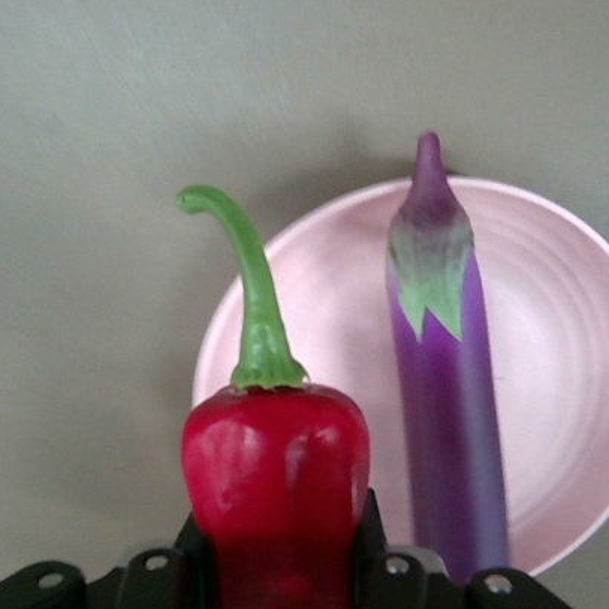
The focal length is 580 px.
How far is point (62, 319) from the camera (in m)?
0.256
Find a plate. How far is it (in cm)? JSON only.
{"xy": [573, 392], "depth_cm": 26.7}
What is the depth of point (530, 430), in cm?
27.4
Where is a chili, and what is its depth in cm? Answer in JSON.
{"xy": [274, 479], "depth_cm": 11.8}
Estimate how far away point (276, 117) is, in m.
0.236
